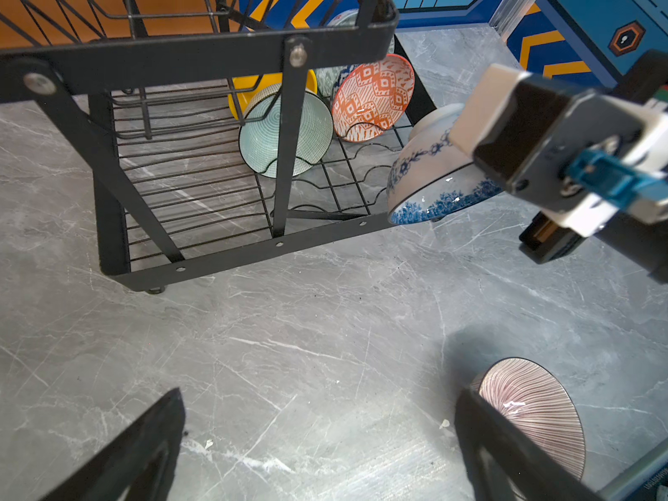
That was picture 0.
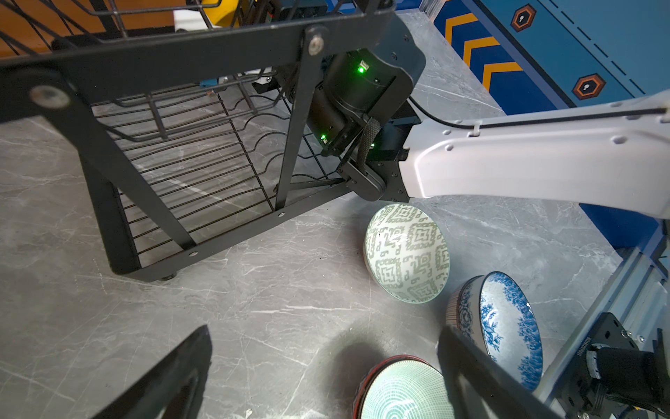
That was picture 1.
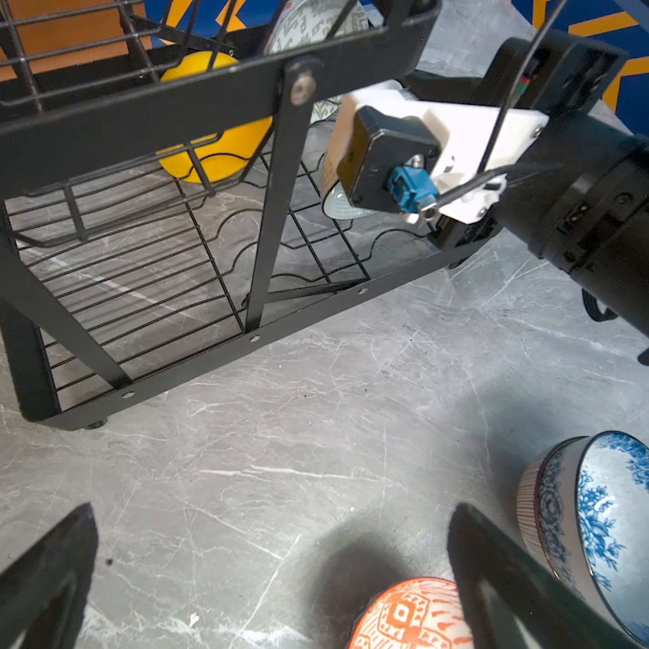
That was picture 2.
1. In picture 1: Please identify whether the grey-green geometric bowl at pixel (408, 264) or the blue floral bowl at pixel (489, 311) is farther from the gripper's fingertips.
blue floral bowl
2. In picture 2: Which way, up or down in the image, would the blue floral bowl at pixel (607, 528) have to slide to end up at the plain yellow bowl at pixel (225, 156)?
up
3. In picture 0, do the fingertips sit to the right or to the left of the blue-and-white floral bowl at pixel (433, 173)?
left
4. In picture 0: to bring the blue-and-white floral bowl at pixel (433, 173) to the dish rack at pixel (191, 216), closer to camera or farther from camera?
farther
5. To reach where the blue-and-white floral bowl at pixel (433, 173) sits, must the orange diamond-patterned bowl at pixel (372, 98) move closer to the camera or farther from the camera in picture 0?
closer
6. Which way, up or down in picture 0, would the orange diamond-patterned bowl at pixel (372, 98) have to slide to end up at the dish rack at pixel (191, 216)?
down
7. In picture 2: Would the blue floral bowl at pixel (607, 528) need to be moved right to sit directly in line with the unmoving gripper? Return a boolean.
False
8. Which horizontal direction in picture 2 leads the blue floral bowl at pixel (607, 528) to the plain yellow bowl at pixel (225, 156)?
left
